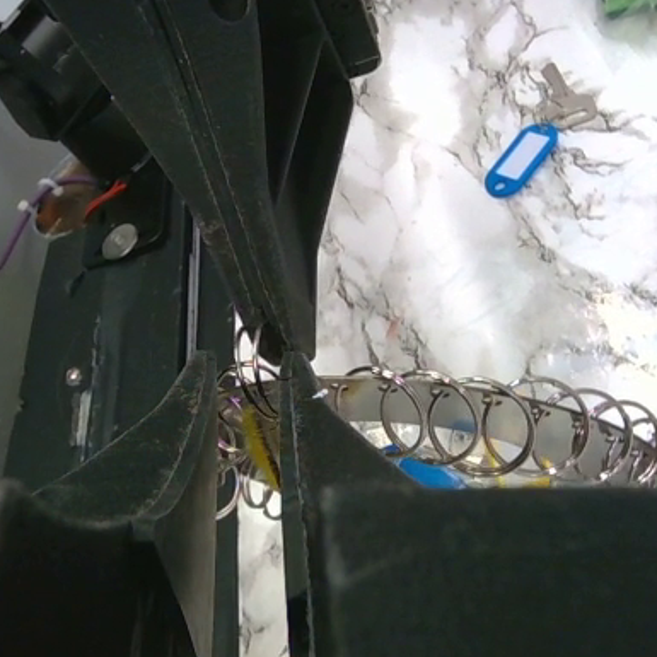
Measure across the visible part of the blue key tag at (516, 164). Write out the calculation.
Physical size ≈ 4.8 cm
Opposite edges: (493, 195), (548, 125)
Apparent size = √((548 - 493)² + (195 - 125)²) = 89 px
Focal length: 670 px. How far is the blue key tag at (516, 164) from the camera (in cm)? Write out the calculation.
Depth = focal length × physical size / apparent size = 670 × 4.8 / 89 = 36.1 cm
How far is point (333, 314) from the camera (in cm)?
35.9
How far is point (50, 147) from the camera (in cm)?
60.8
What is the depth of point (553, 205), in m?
0.33
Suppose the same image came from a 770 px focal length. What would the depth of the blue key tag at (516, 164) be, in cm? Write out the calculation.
Depth = focal length × physical size / apparent size = 770 × 4.8 / 89 = 41.5 cm
